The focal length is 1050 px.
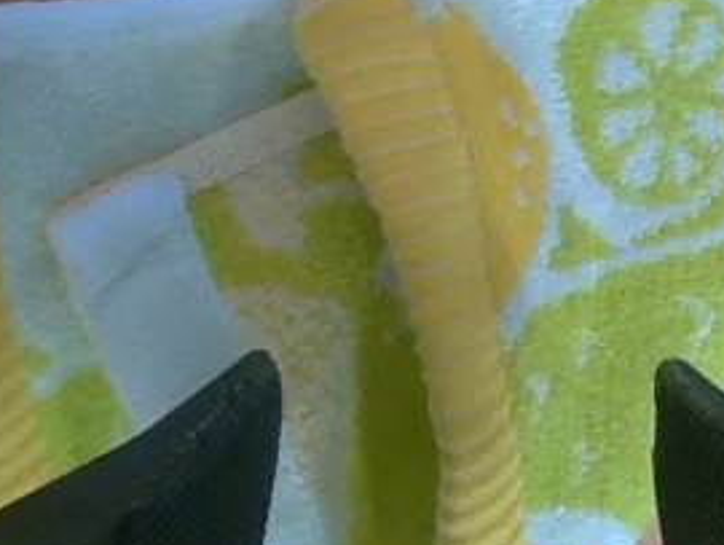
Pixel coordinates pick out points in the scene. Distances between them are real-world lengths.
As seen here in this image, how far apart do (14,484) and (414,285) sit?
66 millimetres

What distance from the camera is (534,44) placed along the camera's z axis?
0.544 ft

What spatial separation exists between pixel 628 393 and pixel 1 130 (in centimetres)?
10.4

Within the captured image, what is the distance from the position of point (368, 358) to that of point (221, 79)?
4.7 centimetres

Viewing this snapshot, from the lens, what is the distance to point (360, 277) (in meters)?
0.16

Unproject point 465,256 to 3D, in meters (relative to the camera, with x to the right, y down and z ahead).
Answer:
(0.015, -0.002, 0.148)

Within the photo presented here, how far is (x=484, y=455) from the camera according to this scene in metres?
0.15

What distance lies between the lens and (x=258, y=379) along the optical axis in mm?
138

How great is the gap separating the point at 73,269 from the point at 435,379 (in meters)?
0.05

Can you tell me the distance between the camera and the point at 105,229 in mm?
149

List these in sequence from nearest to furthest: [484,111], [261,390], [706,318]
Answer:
[261,390] → [484,111] → [706,318]

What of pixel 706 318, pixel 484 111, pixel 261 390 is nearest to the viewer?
pixel 261 390

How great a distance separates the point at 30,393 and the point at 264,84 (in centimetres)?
5.7

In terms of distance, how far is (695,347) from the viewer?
183 mm

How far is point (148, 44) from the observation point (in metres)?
0.15

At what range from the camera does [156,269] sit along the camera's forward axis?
0.502ft

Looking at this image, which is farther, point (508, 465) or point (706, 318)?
point (706, 318)

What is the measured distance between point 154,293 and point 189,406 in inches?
1.27

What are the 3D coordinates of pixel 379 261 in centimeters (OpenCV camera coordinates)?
(0.3, -0.2, 15.9)

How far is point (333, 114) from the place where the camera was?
5.84 inches

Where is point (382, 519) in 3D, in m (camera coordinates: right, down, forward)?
(0.003, 0.038, 0.164)

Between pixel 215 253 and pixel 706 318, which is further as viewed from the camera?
pixel 706 318
